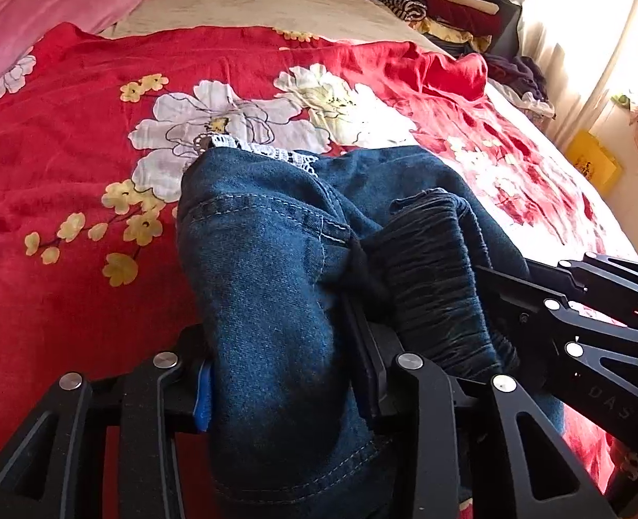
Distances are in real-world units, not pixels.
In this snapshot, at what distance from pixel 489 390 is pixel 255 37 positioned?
46.6 centimetres

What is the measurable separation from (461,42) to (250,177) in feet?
6.025

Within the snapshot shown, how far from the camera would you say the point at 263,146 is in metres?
0.238

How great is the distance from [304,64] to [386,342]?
0.345 metres

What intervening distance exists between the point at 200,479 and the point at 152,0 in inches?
41.72

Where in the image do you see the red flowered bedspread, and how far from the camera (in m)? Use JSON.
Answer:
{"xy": [24, 180], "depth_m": 0.164}

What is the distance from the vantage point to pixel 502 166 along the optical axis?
343mm

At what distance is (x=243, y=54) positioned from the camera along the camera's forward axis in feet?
1.012

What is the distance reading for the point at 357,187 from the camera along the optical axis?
180 millimetres

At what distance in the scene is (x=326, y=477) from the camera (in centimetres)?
8.4

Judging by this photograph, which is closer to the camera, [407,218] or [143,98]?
[407,218]

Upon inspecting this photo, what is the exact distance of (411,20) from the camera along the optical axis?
47.42 inches

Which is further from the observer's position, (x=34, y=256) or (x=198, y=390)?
(x=34, y=256)

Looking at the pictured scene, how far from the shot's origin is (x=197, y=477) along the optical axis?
0.370 ft

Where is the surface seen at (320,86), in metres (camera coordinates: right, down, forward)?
(0.005, -0.193, 0.328)

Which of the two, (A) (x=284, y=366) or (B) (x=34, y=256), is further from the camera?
(B) (x=34, y=256)

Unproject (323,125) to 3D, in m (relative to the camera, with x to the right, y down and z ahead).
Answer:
(0.006, -0.120, 0.274)

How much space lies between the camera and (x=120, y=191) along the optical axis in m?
0.185
